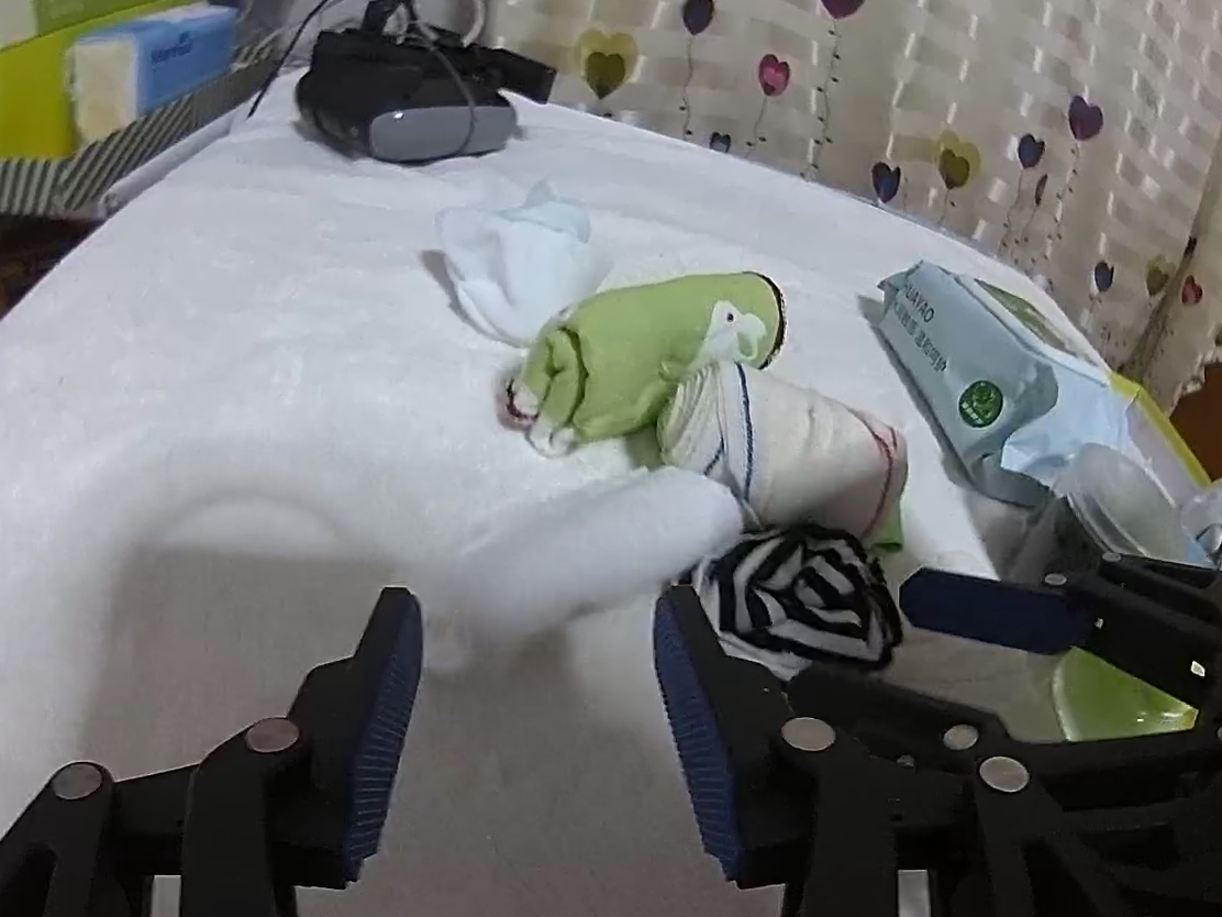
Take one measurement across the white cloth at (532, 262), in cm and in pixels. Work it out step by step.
Physical size: about 6.0 cm
Opposite edges: (453, 289), (592, 243)
Apparent size = sqrt((592 - 453)^2 + (289 - 243)^2) = 146 px
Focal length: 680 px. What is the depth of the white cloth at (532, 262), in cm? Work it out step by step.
Depth = focal length * physical size / apparent size = 680 * 6.0 / 146 = 27.9 cm
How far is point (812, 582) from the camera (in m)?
0.180
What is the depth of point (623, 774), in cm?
15.0
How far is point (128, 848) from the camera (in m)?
0.060
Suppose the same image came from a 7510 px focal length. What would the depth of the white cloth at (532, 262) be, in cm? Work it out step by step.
Depth = focal length * physical size / apparent size = 7510 * 6.0 / 146 = 308.6 cm
